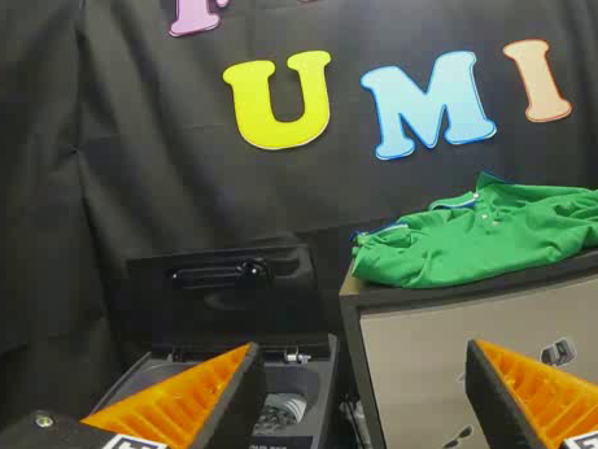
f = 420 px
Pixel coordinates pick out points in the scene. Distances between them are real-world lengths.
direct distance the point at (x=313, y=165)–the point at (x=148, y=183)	488 mm.
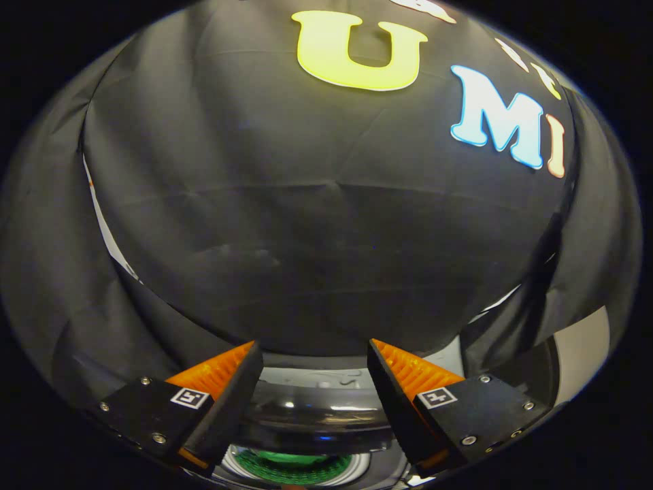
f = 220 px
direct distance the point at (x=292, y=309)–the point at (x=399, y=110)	710 mm.
